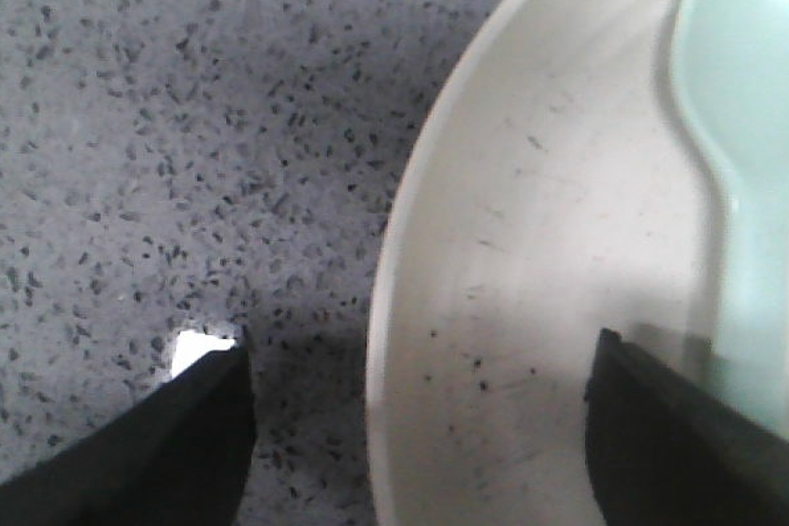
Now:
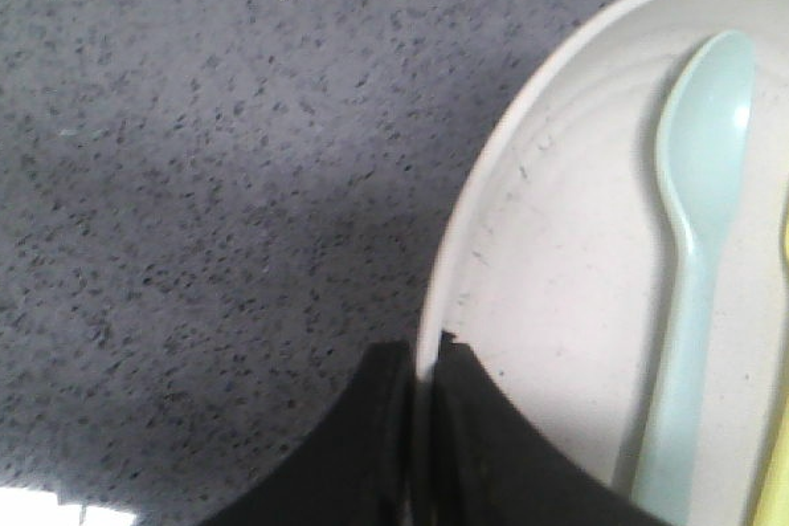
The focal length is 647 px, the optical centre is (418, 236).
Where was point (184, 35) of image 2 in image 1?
out of view
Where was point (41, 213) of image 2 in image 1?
[296, 46]
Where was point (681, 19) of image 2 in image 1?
out of view
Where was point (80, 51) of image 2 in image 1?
out of view
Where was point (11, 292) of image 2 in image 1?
[265, 163]
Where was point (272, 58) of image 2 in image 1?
out of view
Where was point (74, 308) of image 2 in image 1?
[349, 186]
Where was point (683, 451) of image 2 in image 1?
out of view
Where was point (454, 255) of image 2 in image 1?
moved
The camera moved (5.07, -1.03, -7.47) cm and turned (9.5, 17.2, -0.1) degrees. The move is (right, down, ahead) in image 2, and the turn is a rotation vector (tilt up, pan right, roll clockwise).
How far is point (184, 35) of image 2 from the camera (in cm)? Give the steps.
Same point in image 1: out of view, so can't triangulate
Depth ~ 22.3 cm
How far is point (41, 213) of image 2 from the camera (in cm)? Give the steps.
Same point in image 1: (296, 46)
Lens distortion: small
Without the rotation = (296, 46) rotated by (-9.5, -17.2, 0.1) degrees = (85, 144)
Shift in y = 144 - 213 = -69 px
Pixels from centre = 144 - 236 = -92 px
Depth = (focal length * move down - pixels from centre * move ahead) / shift = (647 * (-1.03) - (-92) * (-7.47)) / (-69) = (-666.41 - 687.24) / (-69) = -1353.65 / (-69) = 19.6 cm
